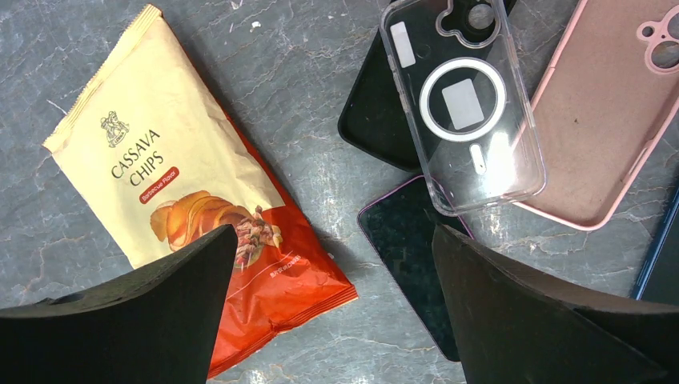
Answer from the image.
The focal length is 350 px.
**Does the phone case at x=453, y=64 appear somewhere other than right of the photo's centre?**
no

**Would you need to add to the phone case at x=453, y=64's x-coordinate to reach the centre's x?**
no

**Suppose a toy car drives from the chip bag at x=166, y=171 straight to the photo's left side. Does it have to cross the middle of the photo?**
no

